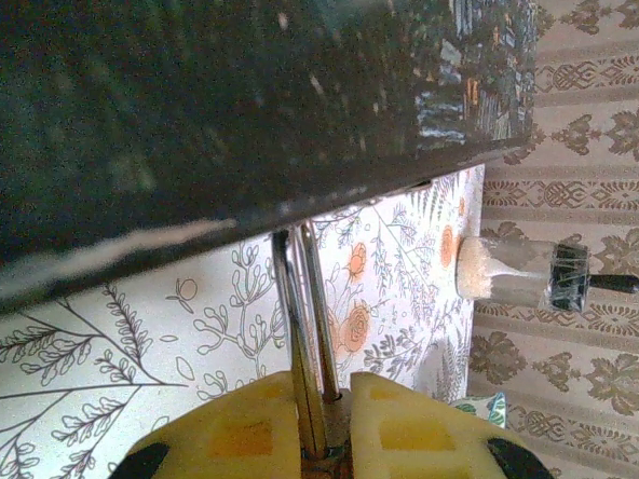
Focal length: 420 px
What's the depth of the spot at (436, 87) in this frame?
It's roughly 6.9cm from the lens.

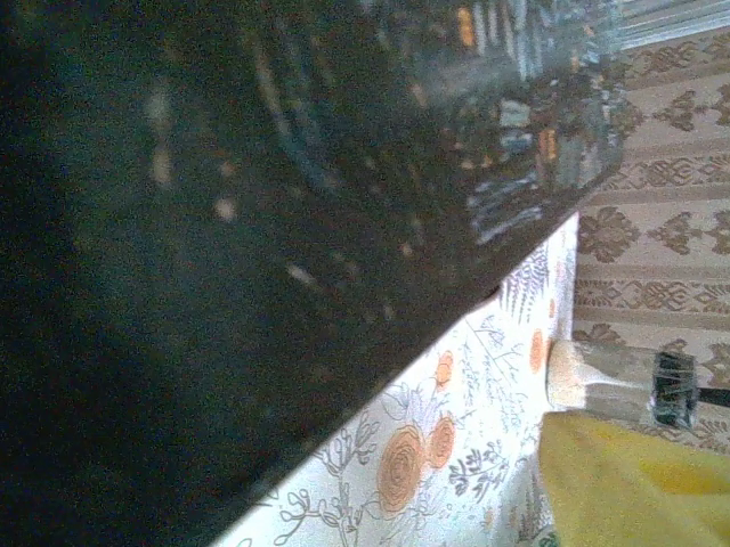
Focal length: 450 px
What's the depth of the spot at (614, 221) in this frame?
It's roughly 52.9cm from the lens.

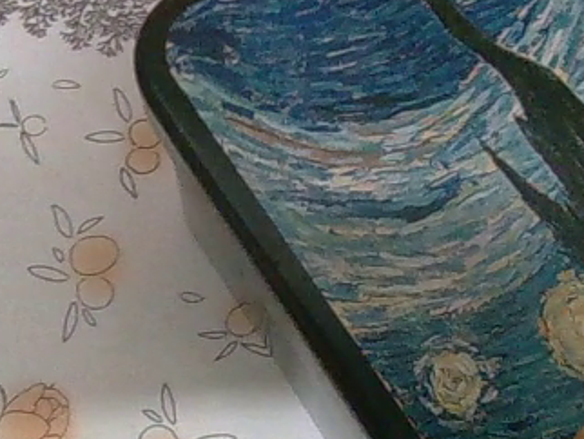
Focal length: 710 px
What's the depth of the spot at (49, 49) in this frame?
It's roughly 20.1cm from the lens.

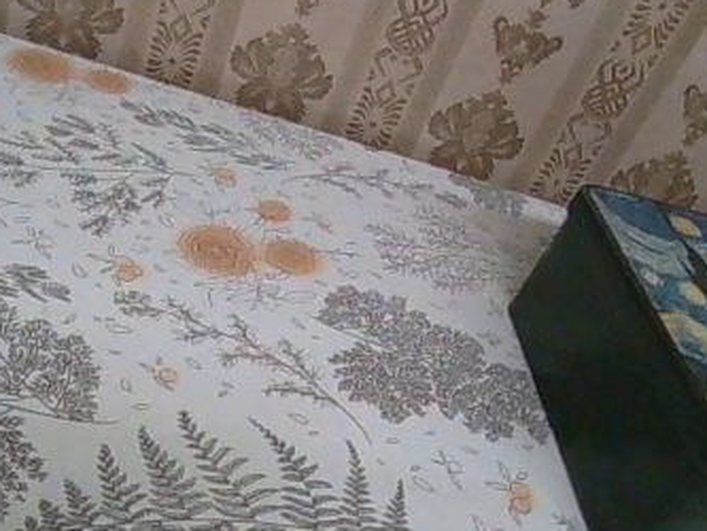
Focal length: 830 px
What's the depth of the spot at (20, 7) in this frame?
It's roughly 51.8cm from the lens.

